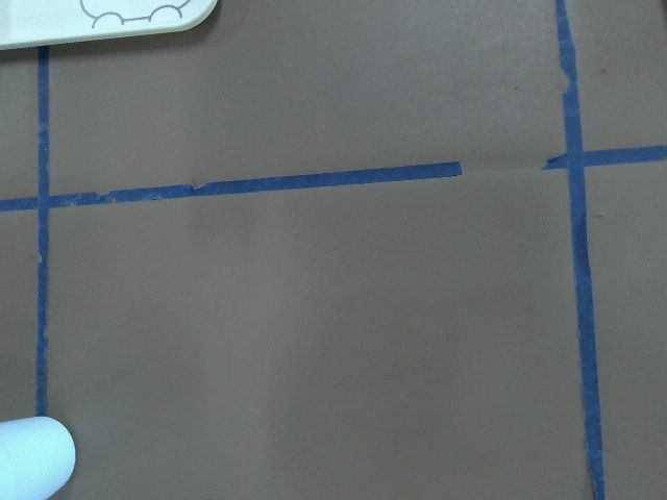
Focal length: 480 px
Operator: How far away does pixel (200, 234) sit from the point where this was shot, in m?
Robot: That's 0.359 m.
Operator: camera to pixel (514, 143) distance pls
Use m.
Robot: That's 0.322 m.
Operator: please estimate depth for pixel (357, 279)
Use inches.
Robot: The camera is 13.2 in from pixel (357, 279).
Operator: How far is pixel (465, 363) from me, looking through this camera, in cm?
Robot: I'd estimate 32.0 cm.
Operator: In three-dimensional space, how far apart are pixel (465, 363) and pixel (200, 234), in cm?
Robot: Approximately 21.0 cm.
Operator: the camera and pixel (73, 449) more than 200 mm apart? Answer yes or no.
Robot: yes
